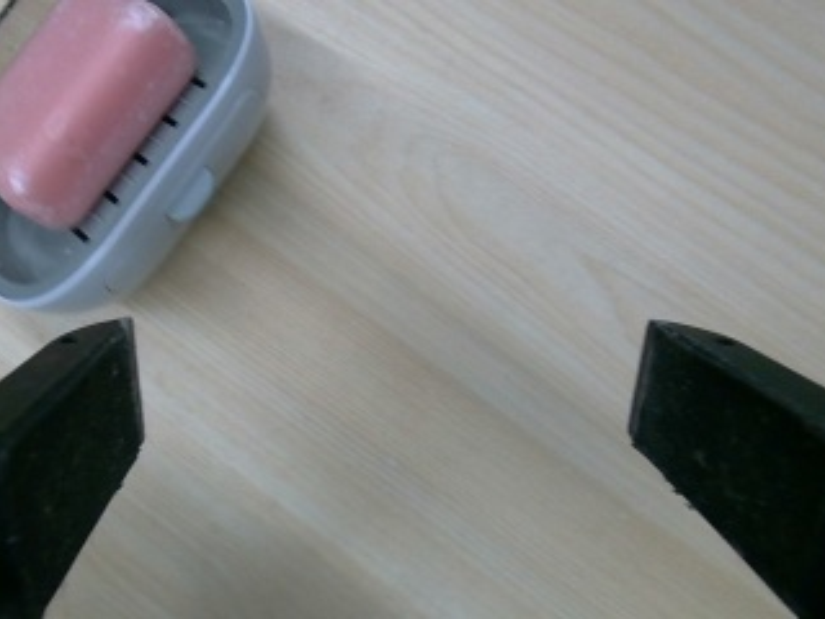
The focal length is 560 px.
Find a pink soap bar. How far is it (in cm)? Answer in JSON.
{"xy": [81, 109], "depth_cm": 17.5}
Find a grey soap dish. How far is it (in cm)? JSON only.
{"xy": [217, 122], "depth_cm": 18.9}
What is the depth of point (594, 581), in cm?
22.0
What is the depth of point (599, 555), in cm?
22.0
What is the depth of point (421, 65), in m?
0.231
